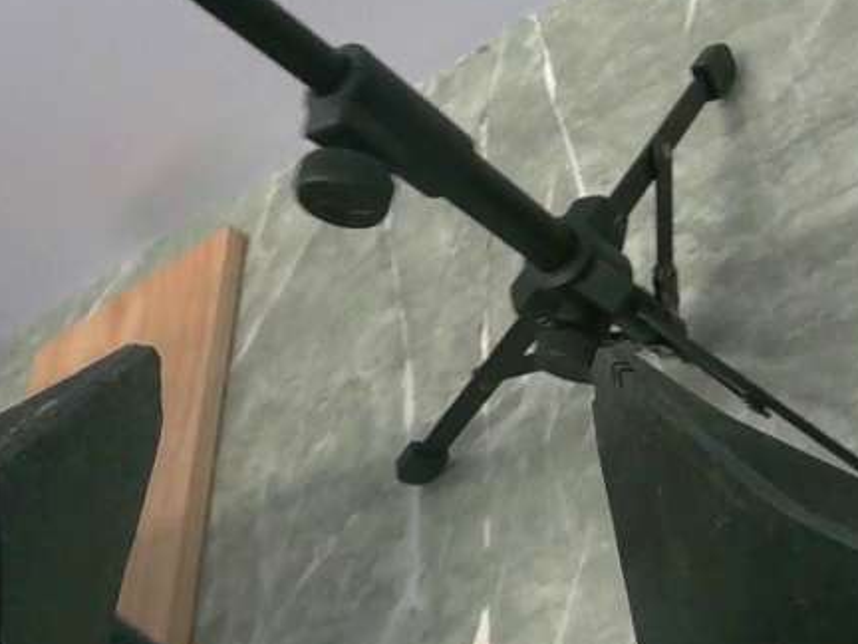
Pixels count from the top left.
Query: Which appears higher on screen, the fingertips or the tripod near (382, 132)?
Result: In the shot, the tripod near (382, 132) appears higher than the fingertips.
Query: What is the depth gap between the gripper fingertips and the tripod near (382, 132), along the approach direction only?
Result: The remaining forward travel before the fingers are even with the tripod near (382, 132) is 5.9 centimeters.
